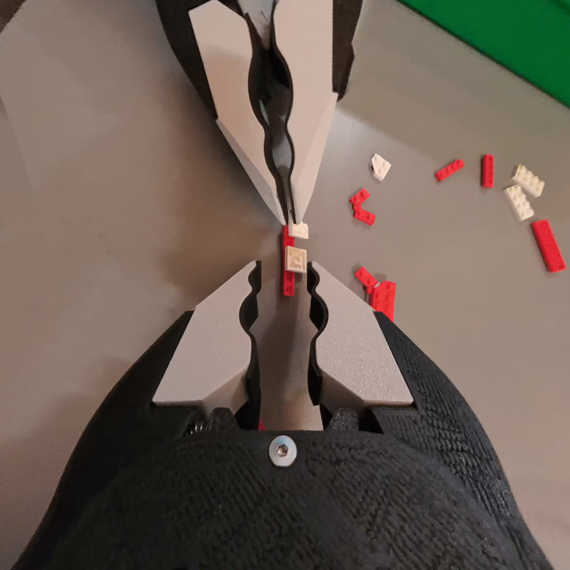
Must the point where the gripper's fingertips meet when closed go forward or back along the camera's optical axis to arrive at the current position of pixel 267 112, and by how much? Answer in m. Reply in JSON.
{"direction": "forward", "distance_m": 0.026}

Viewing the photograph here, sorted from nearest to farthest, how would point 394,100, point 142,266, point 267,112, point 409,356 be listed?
point 409,356 < point 142,266 < point 267,112 < point 394,100

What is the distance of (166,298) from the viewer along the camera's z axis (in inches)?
5.60

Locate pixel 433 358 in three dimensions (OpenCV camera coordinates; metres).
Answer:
(0.109, 0.054, 0.176)

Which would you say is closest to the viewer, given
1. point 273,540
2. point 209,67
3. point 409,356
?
point 273,540

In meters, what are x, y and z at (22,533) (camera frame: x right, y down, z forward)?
(-0.122, 0.115, 0.111)

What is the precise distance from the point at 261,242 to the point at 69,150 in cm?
12.6

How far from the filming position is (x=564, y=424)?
0.192 metres

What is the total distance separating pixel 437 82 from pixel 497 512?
314 mm

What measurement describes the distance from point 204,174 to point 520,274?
27.2cm

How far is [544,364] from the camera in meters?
0.198

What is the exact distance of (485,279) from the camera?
0.655 feet

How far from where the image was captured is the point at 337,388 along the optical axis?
2.66 inches

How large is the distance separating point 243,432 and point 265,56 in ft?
0.704

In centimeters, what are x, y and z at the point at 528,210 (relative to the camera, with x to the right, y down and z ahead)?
(22.3, -6.8, 21.8)

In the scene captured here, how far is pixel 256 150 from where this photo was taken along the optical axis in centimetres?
12.5

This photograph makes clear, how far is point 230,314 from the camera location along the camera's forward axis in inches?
3.66

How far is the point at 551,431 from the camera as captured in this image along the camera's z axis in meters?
0.188

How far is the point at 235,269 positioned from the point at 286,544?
131 mm

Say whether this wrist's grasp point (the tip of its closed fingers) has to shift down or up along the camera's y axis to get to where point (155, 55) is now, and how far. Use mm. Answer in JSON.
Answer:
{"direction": "up", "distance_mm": 146}

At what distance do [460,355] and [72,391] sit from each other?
25.0 centimetres

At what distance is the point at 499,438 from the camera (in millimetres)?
177

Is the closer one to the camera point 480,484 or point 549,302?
point 480,484

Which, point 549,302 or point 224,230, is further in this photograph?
point 549,302

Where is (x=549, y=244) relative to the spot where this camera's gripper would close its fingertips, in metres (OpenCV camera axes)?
(0.240, -0.023, 0.063)

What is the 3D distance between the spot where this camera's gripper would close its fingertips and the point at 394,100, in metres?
0.186

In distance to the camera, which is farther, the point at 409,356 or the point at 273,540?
the point at 409,356
